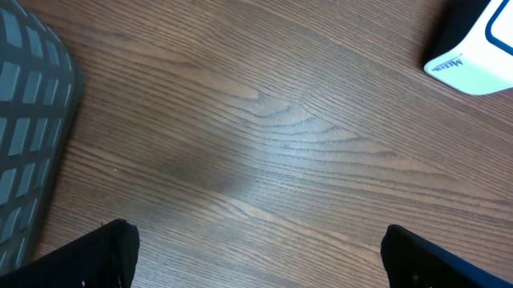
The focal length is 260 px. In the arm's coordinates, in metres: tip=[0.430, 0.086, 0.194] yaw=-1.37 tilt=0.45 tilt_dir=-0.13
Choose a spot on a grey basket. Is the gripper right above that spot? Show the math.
Grey basket: pixel (40, 72)
Where the gripper would land: (229, 168)
Gap right in the picture ≈ -0.137 m
Gap up in the picture ≈ 0.080 m
Picture right, in the arm's axes = (cos(yaw), sin(yaw)) = (cos(-1.37), sin(-1.37)) = (0.199, -0.980)
Picture up, in the arm's axes = (-sin(yaw), cos(yaw)) = (0.980, 0.199)
Move = gap right · picture right + gap up · picture up = -0.137 · (0.199, -0.980) + 0.080 · (0.980, 0.199) = (0.051, 0.150) m
Goal = tip + move = (0.430, 0.086) + (0.051, 0.150) = (0.481, 0.236) m
Distance to move = √(0.051² + 0.150²) = 0.158 m
Lined up (within 0.02 m)? 0.158 ≥ 0.02, so no
